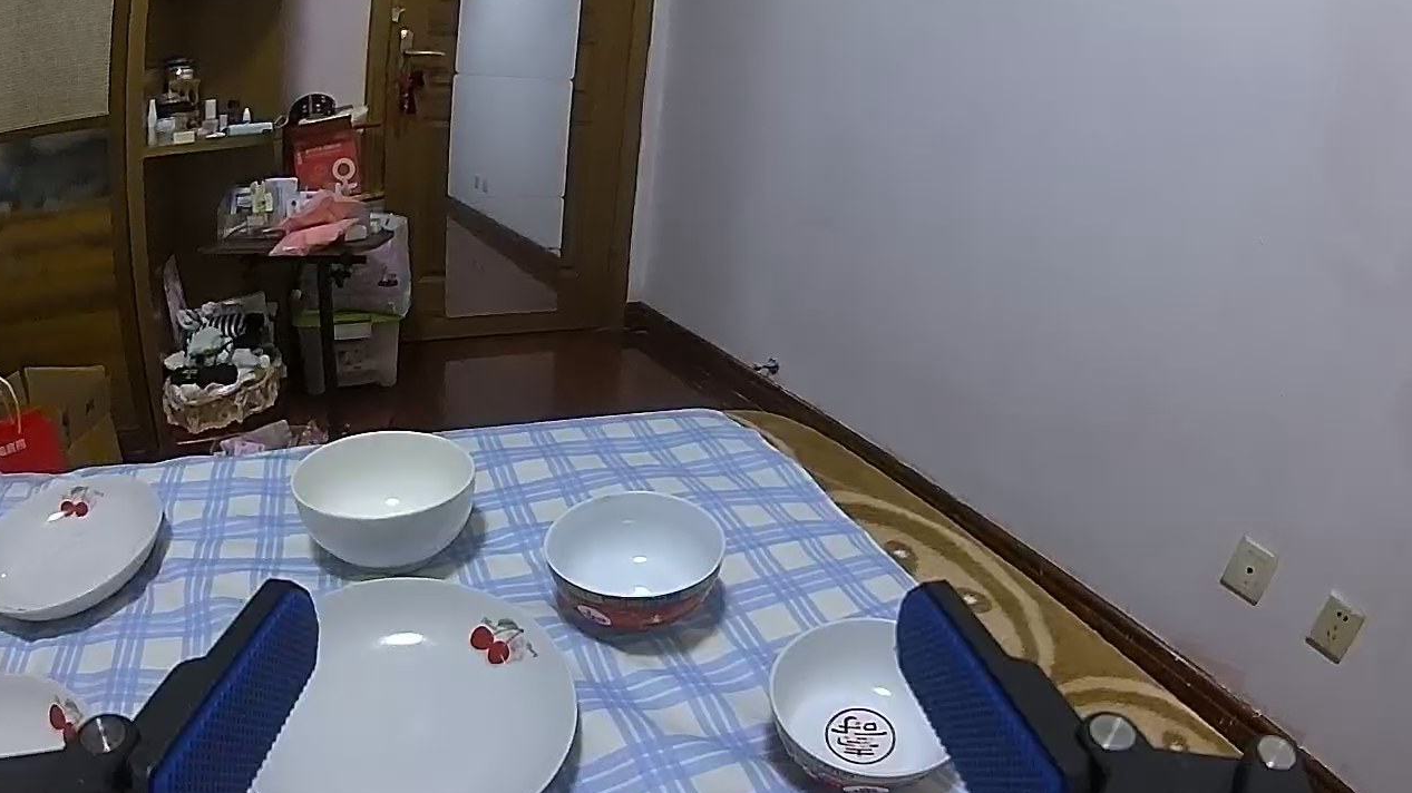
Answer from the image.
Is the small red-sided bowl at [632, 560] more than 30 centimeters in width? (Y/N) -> N
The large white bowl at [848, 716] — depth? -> ~34 centimeters
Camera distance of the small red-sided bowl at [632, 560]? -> ~46 centimeters
